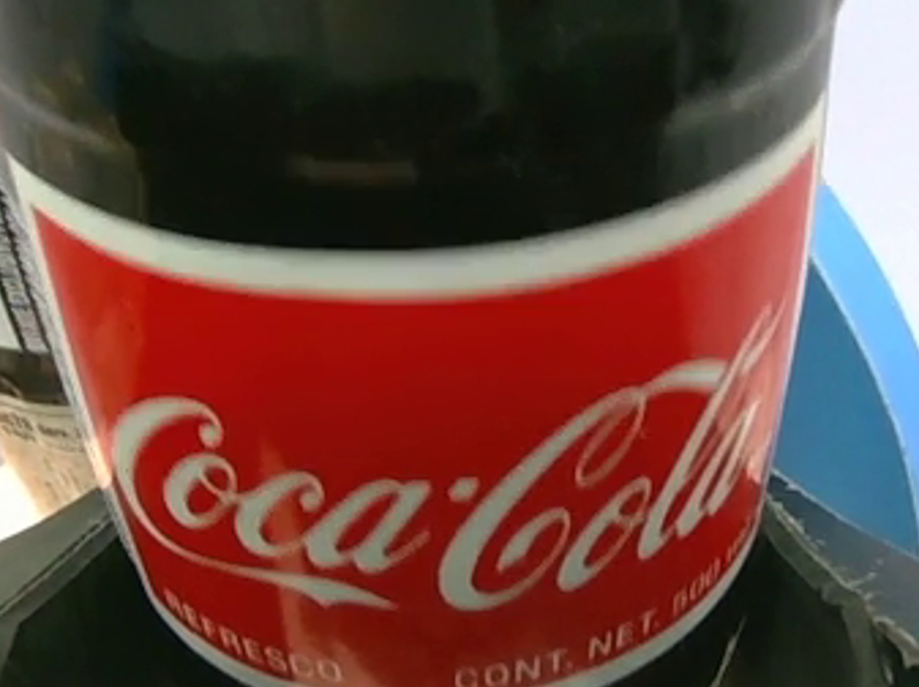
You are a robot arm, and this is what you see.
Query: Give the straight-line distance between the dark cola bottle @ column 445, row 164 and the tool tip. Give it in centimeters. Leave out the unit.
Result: 9.1
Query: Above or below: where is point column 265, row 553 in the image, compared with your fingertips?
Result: below
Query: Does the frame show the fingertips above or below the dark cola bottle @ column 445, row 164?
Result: below
